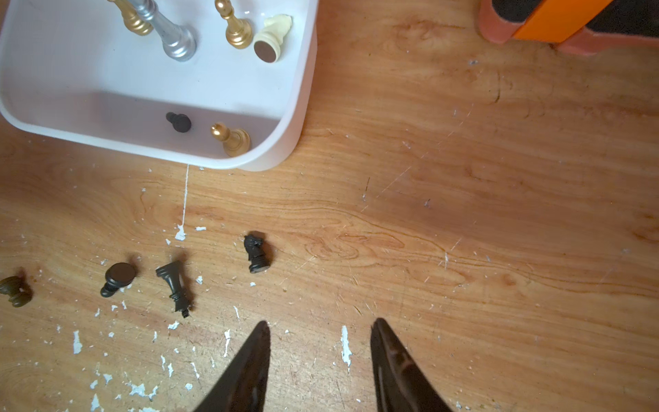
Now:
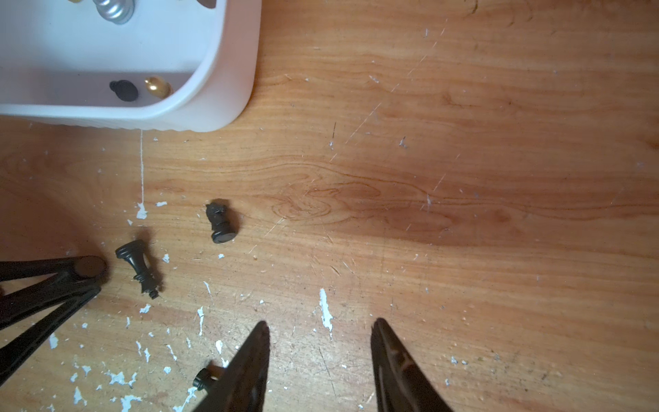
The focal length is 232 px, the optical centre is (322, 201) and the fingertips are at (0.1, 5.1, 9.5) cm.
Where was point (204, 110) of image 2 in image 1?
[263, 161]
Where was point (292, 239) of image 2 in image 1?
[320, 277]
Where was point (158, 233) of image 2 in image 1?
[194, 255]
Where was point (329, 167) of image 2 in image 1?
[360, 216]
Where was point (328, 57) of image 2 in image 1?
[367, 119]
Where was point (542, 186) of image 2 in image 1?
[544, 258]
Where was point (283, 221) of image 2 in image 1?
[314, 259]
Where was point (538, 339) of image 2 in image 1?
[533, 394]
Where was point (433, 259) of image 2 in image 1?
[446, 310]
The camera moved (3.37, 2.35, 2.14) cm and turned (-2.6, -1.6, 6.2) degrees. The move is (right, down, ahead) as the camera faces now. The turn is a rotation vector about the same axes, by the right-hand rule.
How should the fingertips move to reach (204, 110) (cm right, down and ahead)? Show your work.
In image 1: (263, 161)
Lens distortion: small
With the camera's turn undone = (263, 161) rotated by (2.6, 1.6, -6.2) degrees = (265, 157)
Shift in x = 265 − 204 = 61 px
Pixels from centre = 265 − 322 = -57 px
Depth = (focal length × move right − pixels from centre × move ahead) ÷ shift = (232 × 3.37 − (-57) × 2.14) ÷ 61 = (781.84 − (-121.98)) ÷ 61 = 903.82 ÷ 61 = 14.8 cm
Right of the camera ≈ -7.6 cm
Down from the camera ≈ -5.4 cm
From the fingertips = (right, down, depth) − fingertips = (-7.6, -5.4, 14.8) − (0.1, 5.1, 9.5) = (-7.7, -10.5, 5.3) cm
Is that point where the fingertips would close? no
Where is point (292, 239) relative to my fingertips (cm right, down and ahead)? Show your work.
In image 1: (320, 277)
Lens distortion: small
With the camera's turn undone = (320, 277) rotated by (2.6, 1.6, -6.2) degrees = (334, 265)
Shift in x = 334 − 292 = 42 px
Pixels from centre = 334 − 322 = 12 px
Depth = (focal length × move right − pixels from centre × move ahead) ÷ shift = (232 × 3.37 − 12 × 2.14) ÷ 42 = (781.84 − 25.68) ÷ 42 = 756.16 ÷ 42 = 18.0 cm
Right of the camera ≈ -2.3 cm
Down from the camera ≈ 2.8 cm
From the fingertips = (right, down, depth) − fingertips = (-2.3, 2.8, 18.0) − (0.1, 5.1, 9.5) = (-2.4, -2.3, 8.5) cm
Is that point where the fingertips would close? no
